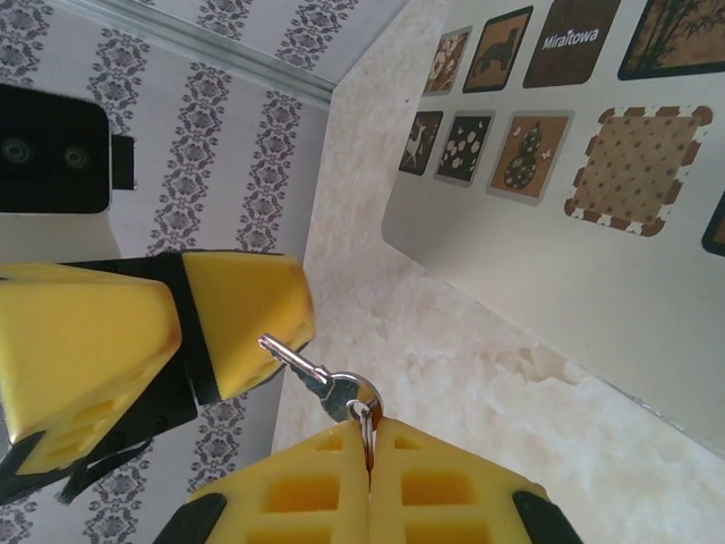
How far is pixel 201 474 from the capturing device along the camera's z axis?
0.71m

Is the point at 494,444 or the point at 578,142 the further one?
the point at 494,444

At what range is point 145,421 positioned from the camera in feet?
0.53

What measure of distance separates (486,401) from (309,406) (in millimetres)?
334

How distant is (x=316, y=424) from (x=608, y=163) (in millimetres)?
481

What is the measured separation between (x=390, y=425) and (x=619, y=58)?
152 millimetres

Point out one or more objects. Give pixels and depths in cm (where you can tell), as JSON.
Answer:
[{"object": "box", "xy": [532, 289], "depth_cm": 17.2}, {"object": "key", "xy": [306, 372]}]

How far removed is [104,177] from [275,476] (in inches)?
5.86

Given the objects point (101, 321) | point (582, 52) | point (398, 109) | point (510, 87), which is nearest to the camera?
point (101, 321)

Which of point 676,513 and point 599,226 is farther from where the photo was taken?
point 676,513

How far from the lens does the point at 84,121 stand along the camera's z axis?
0.531 feet

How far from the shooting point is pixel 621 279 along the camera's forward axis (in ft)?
0.46

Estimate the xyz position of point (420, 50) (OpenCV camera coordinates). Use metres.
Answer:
(0.066, -0.256, 0.501)

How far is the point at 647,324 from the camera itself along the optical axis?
0.13 metres

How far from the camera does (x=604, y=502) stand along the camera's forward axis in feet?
0.70

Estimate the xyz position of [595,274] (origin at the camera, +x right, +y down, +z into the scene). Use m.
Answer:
(0.078, -0.001, 0.149)

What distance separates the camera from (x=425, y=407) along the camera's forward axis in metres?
0.36

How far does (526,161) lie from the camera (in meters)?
0.19
